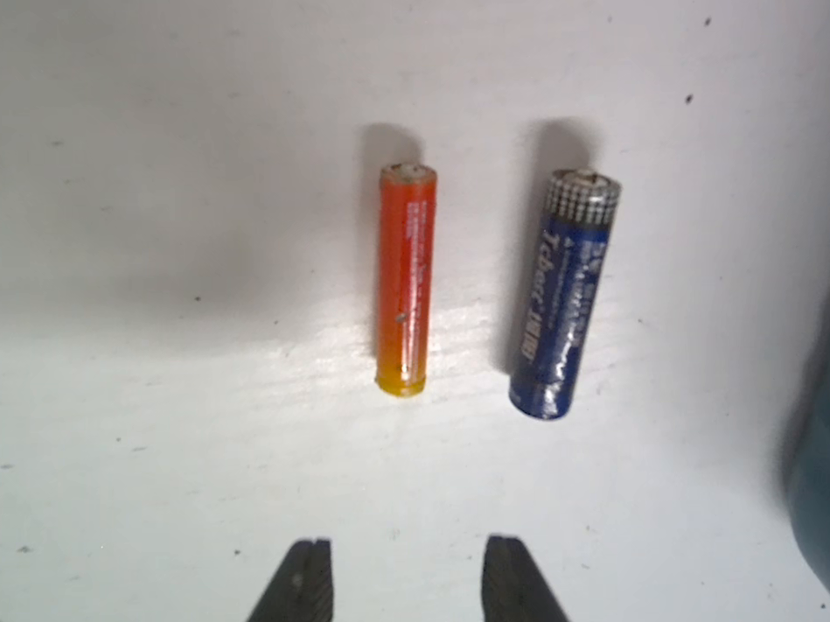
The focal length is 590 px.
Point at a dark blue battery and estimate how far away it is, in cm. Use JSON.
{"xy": [582, 195], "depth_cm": 10.5}
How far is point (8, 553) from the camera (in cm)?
12.4
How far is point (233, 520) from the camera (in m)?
0.13
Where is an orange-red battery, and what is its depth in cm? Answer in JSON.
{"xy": [407, 181], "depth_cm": 10.2}
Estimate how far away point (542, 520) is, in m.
0.15
